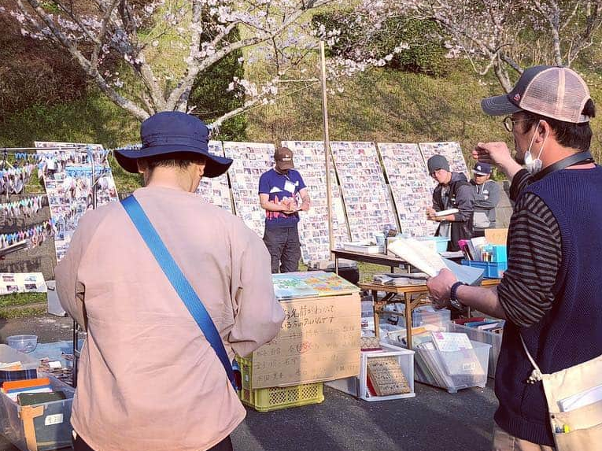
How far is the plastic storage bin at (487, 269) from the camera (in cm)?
552.3
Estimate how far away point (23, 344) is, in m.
6.45
